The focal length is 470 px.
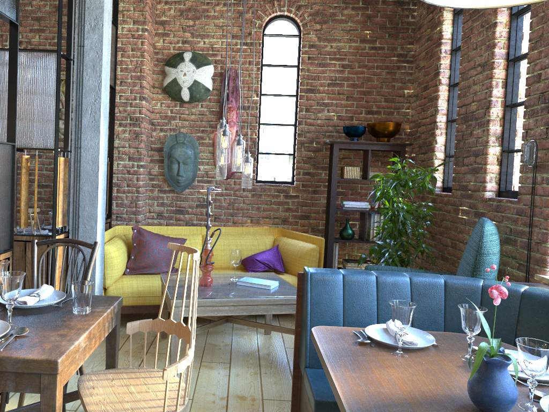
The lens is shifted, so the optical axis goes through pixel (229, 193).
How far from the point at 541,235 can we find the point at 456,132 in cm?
136

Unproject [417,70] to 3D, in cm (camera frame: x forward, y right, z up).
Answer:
(472, 187, 124)

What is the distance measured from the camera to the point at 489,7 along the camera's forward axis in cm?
149

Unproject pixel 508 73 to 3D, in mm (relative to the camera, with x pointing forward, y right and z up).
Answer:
(3243, 1912, 827)

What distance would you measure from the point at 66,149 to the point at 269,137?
2287 millimetres

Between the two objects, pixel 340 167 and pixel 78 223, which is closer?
pixel 78 223

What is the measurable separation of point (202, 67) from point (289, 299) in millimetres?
2657

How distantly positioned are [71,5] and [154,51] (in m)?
1.54

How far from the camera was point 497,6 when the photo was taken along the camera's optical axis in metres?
1.49

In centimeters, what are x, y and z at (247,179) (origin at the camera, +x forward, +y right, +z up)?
(342, 13, 10)

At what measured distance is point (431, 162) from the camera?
13.9 ft

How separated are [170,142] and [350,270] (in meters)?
2.84

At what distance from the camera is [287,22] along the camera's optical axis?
500cm

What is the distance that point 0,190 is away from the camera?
2.54 m

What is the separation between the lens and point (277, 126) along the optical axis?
5.05 metres

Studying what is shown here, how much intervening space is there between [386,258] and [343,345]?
2.00 meters

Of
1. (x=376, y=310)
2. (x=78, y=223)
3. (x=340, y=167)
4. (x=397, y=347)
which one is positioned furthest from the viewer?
(x=340, y=167)

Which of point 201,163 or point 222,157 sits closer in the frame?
point 222,157

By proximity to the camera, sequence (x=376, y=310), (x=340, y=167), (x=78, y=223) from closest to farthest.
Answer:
(x=376, y=310) < (x=78, y=223) < (x=340, y=167)

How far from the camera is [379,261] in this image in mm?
3765

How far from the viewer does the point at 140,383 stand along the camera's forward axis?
75.6 inches

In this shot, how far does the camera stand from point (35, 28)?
4.97m
